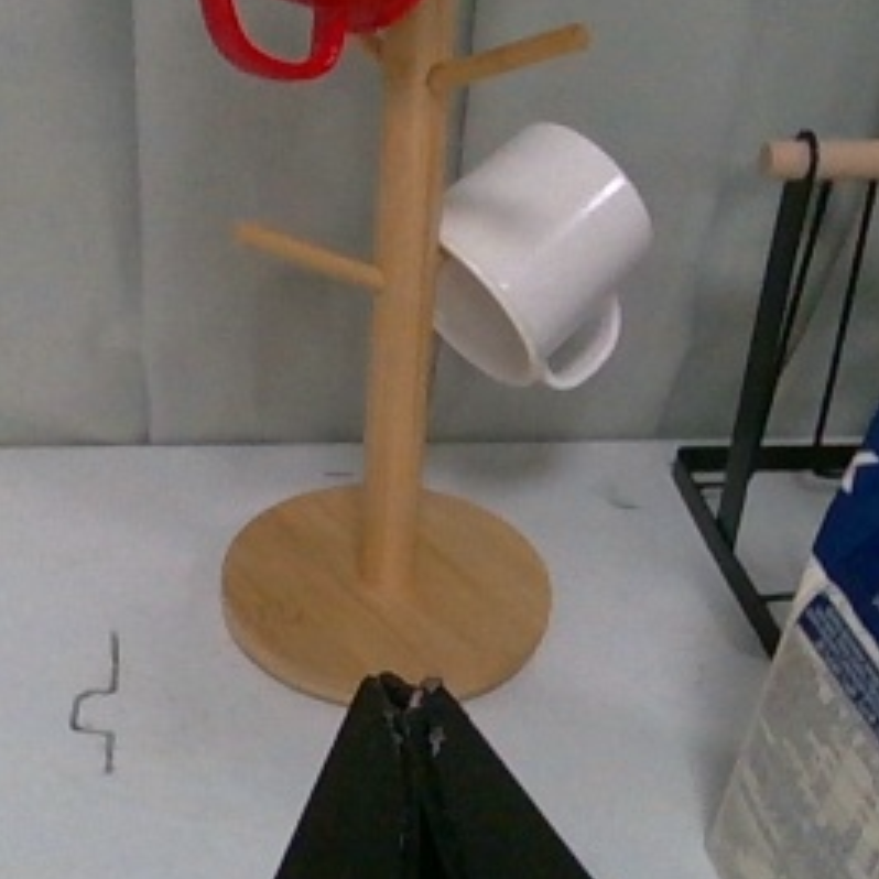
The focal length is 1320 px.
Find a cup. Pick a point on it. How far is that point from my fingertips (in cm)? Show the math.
Where the fingertips would meet: at (373, 687), depth ≈ 10.2 cm
Cup: at (546, 226), depth ≈ 42.8 cm
Forward = object depth - fingertip depth = 42.8 - 10.2 = 32.6 cm
Right of the fingertips ≈ 8.5 cm
Down from the fingertips ≈ -8.1 cm
Total distance = √(forward² + right² + down²) = √(32.6² + 8.5² + (-8.1)²) = 34.6 cm
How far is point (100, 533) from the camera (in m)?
0.550
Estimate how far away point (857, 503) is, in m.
0.337
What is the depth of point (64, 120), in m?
0.492
